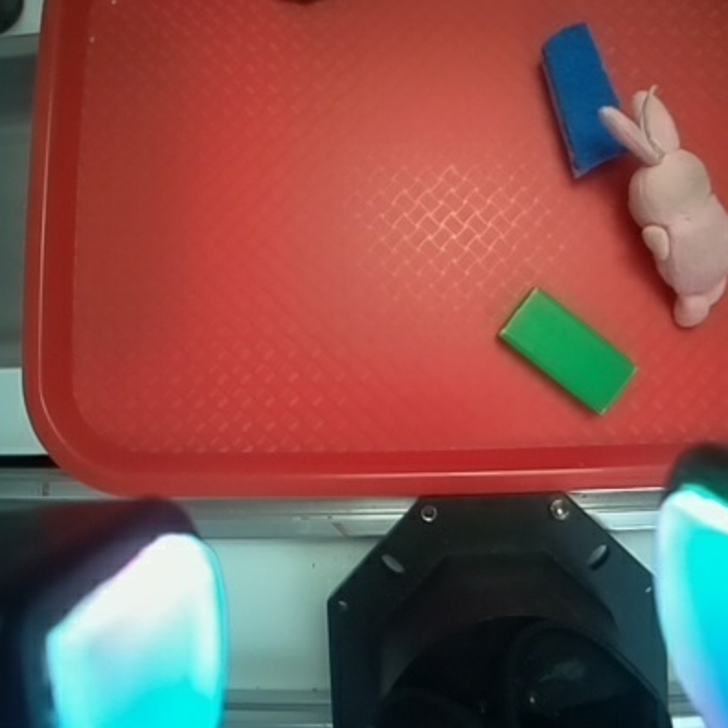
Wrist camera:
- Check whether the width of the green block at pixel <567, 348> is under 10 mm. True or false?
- False.
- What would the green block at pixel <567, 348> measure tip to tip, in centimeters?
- Approximately 6.3 cm.
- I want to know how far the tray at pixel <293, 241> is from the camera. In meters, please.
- Approximately 0.295 m.
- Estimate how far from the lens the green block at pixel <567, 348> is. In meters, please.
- Approximately 0.286 m.
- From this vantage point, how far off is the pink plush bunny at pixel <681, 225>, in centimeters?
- Approximately 27.2 cm.
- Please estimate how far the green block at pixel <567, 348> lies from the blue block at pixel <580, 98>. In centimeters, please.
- Approximately 12.2 cm.
